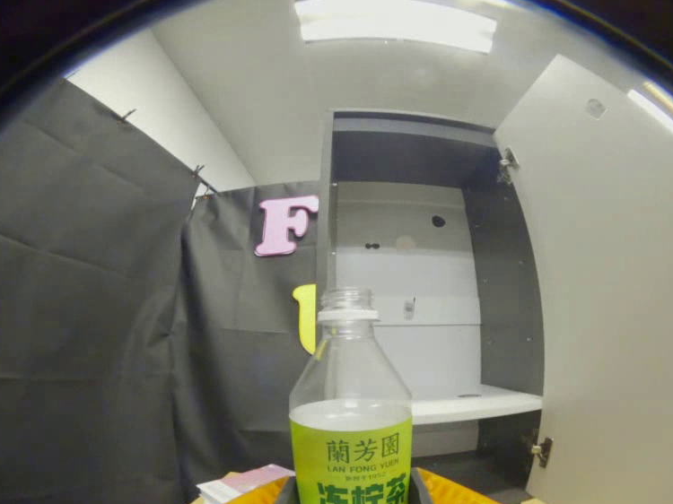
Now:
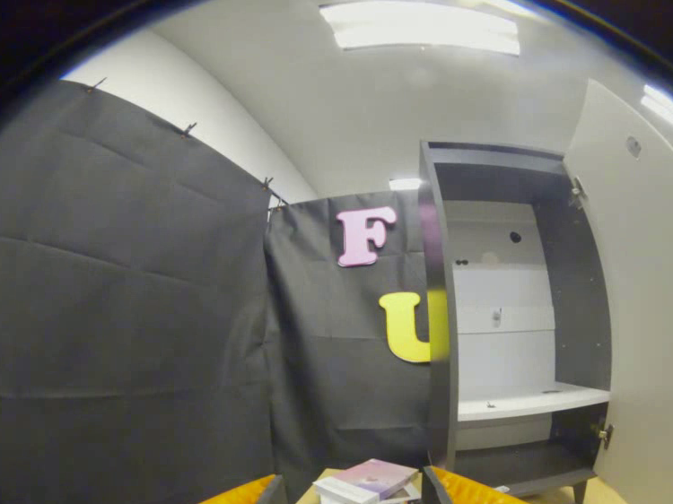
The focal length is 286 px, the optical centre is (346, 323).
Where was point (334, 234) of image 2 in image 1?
[254, 222]
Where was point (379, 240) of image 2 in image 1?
[299, 230]
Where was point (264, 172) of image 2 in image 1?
[197, 160]
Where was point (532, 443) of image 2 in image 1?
[456, 454]
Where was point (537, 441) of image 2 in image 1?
[462, 452]
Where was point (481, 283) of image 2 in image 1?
[393, 270]
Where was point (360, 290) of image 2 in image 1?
[274, 281]
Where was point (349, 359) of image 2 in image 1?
[255, 354]
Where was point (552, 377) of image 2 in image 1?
[477, 378]
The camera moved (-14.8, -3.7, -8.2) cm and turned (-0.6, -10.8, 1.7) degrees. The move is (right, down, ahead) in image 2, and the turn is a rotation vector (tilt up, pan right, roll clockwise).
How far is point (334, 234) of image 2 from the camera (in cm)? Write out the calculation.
Same point in image 1: (254, 222)
Lens distortion: too large to triangulate
Estimated depth ~ 137.0 cm
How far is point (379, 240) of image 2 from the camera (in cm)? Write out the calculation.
Same point in image 1: (299, 230)
Lens distortion: too large to triangulate
Estimated depth ~ 130.4 cm
